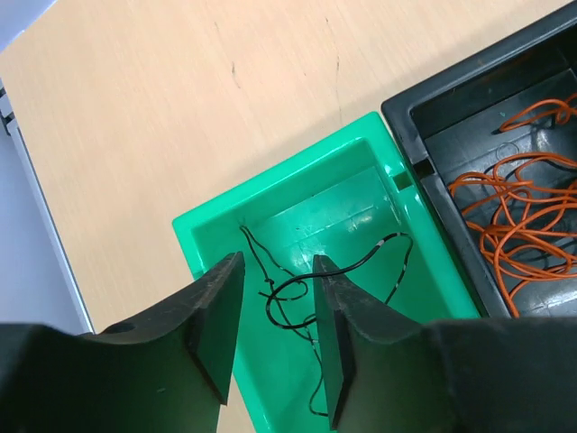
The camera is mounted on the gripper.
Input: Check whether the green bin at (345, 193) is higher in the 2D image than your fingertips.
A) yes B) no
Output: A) yes
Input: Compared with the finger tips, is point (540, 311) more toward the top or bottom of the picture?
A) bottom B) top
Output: A) bottom
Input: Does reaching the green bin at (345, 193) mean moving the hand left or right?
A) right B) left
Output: A) right
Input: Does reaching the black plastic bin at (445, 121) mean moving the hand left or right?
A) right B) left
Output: A) right
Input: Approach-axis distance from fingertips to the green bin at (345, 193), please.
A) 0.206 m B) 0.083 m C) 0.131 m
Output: B) 0.083 m
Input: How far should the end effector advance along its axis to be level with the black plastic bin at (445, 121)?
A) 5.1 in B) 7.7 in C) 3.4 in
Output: C) 3.4 in
